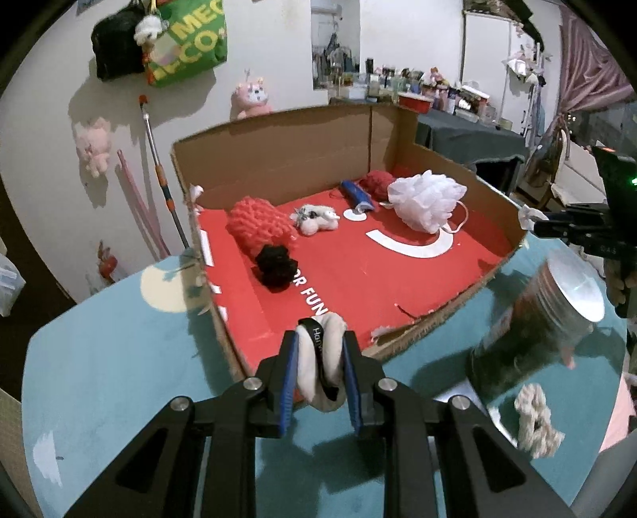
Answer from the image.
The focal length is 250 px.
At what distance from the camera does the spot at column 361, row 304 appear in inches? Round it. Digits only. 9
Can the camera see the cardboard box right now? (Y/N) Y.
Find the white bath pouf and give the pixel. column 426, row 201
I want to know how far the small white plush toy located at column 316, row 219 is from the spot at column 330, row 447. Use inches. Round it. Digits only. 10
So how far is the spot at column 171, row 230 from the spot at column 237, row 316 in inches? Round it. Digits only. 48
